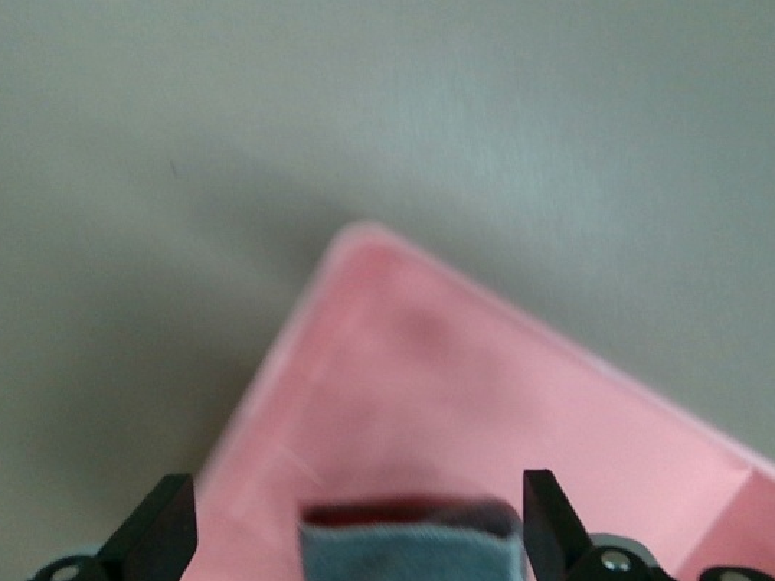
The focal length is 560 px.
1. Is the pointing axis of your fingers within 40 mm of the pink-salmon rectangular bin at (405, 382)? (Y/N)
Y
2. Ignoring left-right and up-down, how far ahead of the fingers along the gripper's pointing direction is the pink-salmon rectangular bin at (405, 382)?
0.128 m
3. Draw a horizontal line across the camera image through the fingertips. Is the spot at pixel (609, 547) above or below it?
below
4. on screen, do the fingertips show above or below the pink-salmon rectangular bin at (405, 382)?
below
